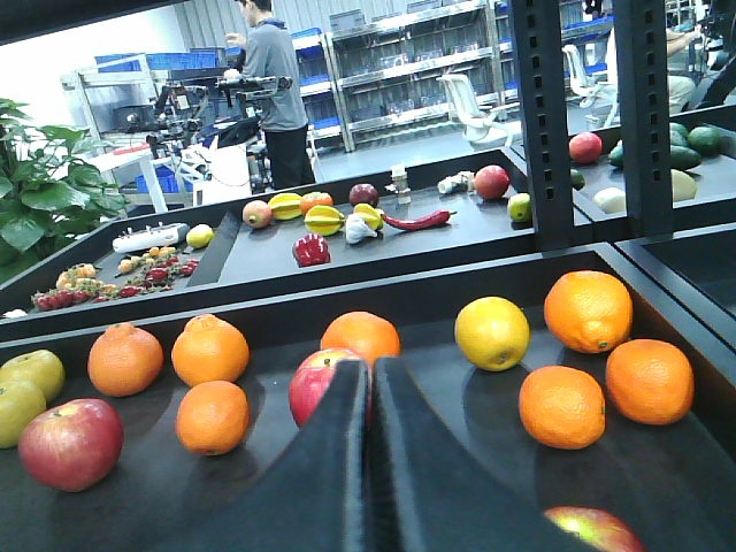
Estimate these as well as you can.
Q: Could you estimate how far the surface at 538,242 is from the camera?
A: 82.4 cm
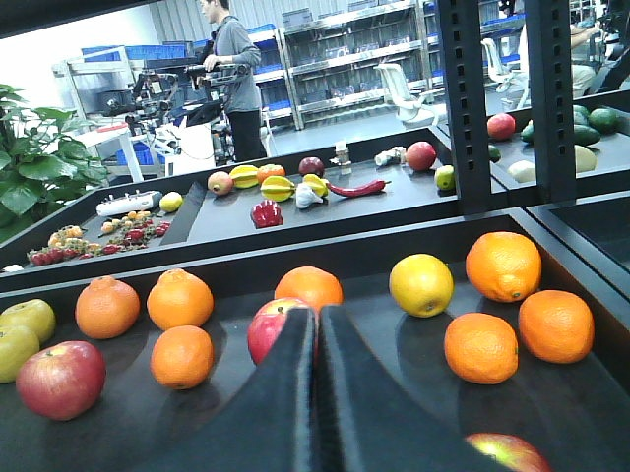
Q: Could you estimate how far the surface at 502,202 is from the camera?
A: 84.8 cm
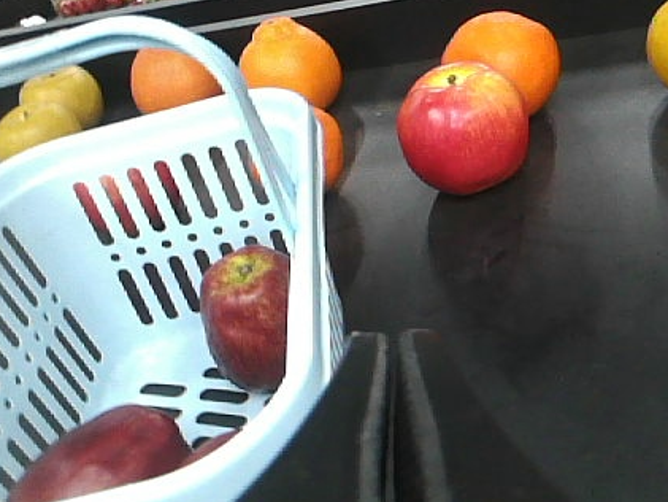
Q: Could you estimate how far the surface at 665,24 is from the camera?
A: 56.6 cm
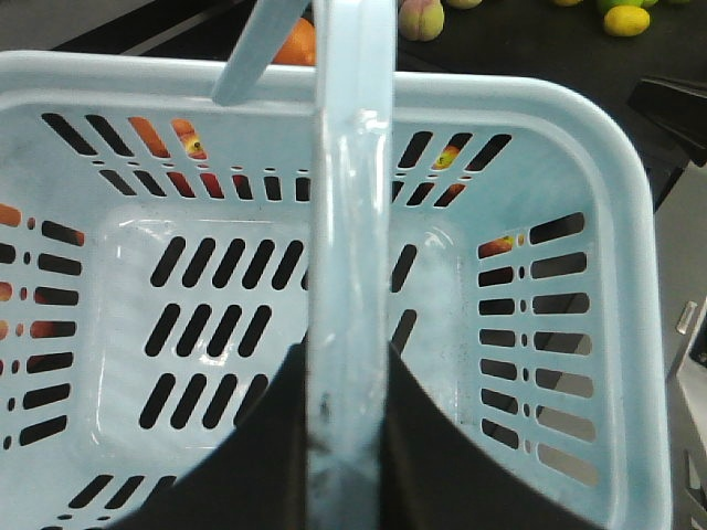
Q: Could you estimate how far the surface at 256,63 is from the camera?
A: 17.5 cm
